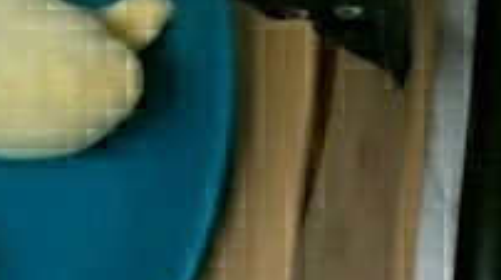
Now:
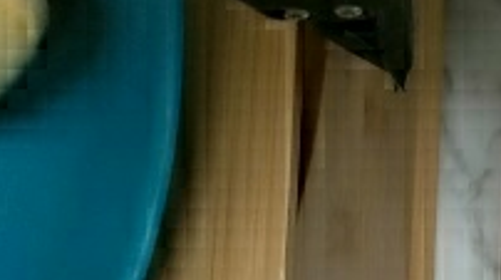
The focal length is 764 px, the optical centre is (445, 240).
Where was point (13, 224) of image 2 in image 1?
[98, 225]
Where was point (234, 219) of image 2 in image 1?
[257, 231]
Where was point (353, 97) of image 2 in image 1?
[350, 143]
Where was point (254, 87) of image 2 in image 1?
[278, 139]
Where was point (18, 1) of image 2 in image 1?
[128, 80]
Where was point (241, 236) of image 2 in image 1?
[262, 244]
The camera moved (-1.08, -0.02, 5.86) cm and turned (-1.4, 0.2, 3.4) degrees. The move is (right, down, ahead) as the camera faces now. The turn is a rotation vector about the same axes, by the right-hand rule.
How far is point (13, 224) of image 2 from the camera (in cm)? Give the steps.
In image 1: (98, 225)
Lens distortion: small
Corrected for the turn = (98, 225) rotated by (1.4, -0.2, -3.4) degrees = (94, 227)
Shift in x = 94 - 13 = 81 px
Pixels from centre = 94 - 445 = -351 px
Depth = (focal length * move right - pixels from centre * move ahead) / shift = (764 * (-1.08) - (-351) * 5.86) / 81 = (-825.12 - (-2056.86)) / 81 = 1231.74 / 81 = 15.2 cm
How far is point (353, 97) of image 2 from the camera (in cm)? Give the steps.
In image 1: (350, 143)
Lens distortion: small
Corrected for the turn = (350, 143) rotated by (1.4, -0.2, -3.4) degrees = (341, 130)
Shift in y = 130 - 97 = 33 px
Pixels from centre = 130 - 240 = -110 px
Depth = (focal length * move down - pixels from centre * move ahead) / shift = (764 * (-0.02) - (-110) * 5.86) / 33 = (-15.28 - (-644.6)) / 33 = 629.32 / 33 = 19.1 cm
